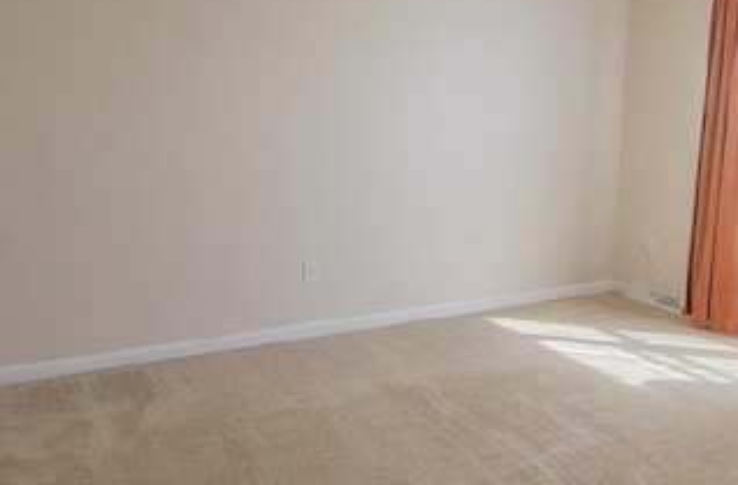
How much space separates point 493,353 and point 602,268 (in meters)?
1.70

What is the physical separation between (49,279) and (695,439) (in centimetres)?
299

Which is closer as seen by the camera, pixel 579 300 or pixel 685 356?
pixel 685 356

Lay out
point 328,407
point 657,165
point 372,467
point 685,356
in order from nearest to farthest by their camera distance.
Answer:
1. point 372,467
2. point 328,407
3. point 685,356
4. point 657,165

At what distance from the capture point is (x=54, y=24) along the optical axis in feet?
10.4

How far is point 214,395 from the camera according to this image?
11.0 ft

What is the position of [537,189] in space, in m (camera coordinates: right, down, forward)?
(1.14, -0.38, 4.88)

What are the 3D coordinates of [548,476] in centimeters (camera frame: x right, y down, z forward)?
(66, 86, 274)

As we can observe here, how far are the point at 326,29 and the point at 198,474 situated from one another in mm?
2412

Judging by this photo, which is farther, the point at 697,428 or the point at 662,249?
the point at 662,249

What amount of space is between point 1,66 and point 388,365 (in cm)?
239

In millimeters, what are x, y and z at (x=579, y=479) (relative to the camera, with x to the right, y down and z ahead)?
(768, 865, 2730)

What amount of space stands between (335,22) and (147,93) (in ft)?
3.73

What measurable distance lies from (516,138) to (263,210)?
6.04 feet

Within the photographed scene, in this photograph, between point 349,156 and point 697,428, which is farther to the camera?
point 349,156

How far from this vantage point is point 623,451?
296 centimetres

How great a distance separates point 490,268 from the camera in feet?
15.7

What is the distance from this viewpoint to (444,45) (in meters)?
4.30

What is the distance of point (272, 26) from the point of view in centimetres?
371

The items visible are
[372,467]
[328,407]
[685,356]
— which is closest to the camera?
[372,467]

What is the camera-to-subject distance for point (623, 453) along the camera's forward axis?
2940 millimetres

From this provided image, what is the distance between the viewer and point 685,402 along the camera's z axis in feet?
11.3

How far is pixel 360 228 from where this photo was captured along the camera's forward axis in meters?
4.23
